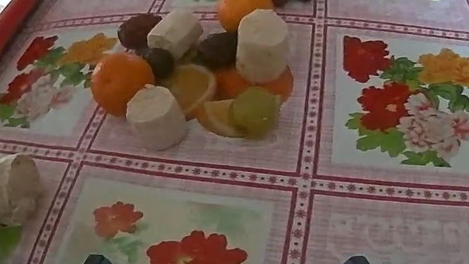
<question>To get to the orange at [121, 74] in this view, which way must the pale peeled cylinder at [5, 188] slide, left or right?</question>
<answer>right</answer>
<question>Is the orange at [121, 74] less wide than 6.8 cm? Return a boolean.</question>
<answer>true</answer>
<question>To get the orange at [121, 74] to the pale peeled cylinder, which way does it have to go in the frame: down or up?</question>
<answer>down</answer>
